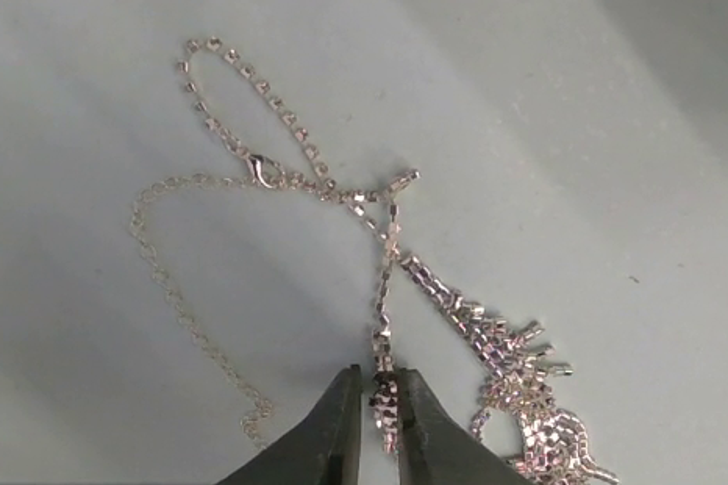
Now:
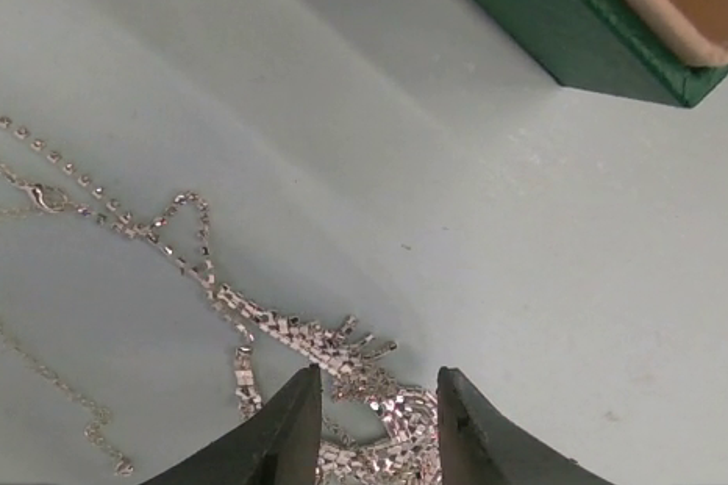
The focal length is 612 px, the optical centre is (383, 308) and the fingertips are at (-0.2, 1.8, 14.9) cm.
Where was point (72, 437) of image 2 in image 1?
[227, 427]
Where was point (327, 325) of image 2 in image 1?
[510, 326]
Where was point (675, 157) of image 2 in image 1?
out of view
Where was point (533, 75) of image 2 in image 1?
out of view
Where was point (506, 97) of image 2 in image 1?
out of view
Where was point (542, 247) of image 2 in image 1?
out of view
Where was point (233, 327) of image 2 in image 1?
[416, 315]
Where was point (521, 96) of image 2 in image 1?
out of view
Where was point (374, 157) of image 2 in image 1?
[623, 172]
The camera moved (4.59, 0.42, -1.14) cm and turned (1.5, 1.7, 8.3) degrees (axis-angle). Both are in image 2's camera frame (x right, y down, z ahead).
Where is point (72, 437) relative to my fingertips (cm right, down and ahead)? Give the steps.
Same point in image 1: (227, 427)
Lens distortion: small
Corrected for the turn = (227, 427) rotated by (-1.5, -1.7, -8.3) degrees = (227, 468)
Parallax in x = 227 − 72 = 155 px
Pixels from centre = 227 − 383 = -156 px
Depth = (focal length × move right − pixels from centre × move ahead) ÷ parallax = (612 × 4.59 − (-156) × (-1.14)) ÷ 155 = (2809.08 − 177.84) ÷ 155 = 2631.24 ÷ 155 = 17.0 cm
Right of the camera = (x − centre x) × depth ÷ focal length = (72 − 383) × 17.0 ÷ 612 = -8.6 cm
Down from the camera = (y − centre y) × depth ÷ focal length = (437 − 308) × 17.0 ÷ 612 = 3.6 cm
Offset = (right, down, depth) − fingertips = (-8.6, 3.6, 17.0) − (-0.2, 1.8, 14.9) = (-8.4, 1.8, 2.1) cm
If I closed now, would that point be between the fingertips? no
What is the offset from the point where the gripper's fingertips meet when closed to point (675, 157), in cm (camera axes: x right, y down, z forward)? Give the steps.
Same point in image 1: out of view, so can't triangulate
Depth by eye ≈ 14.4 cm
Right of the camera = (x − centre x) × depth ÷ focal length = (675 − 383) × 14.4 ÷ 612 = 6.9 cm
Down from the camera = (y − centre y) × depth ÷ focal length = (157 − 308) × 14.4 ÷ 612 = -3.6 cm
Offset = (right, down, depth) − fingertips = (6.9, -3.6, 14.4) − (-0.2, 1.8, 14.9) = (7.1, -5.4, -0.5) cm
If I closed now, would that point be between the fingertips? no
